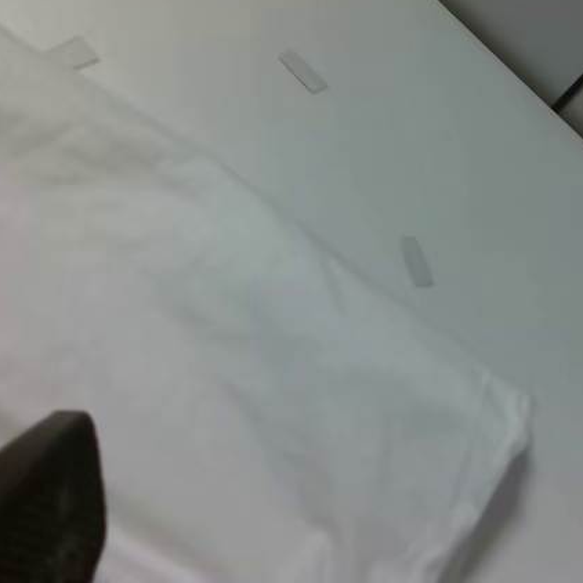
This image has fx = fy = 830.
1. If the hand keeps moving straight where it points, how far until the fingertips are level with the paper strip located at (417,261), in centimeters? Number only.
33.0
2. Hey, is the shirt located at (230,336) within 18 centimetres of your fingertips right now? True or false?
false
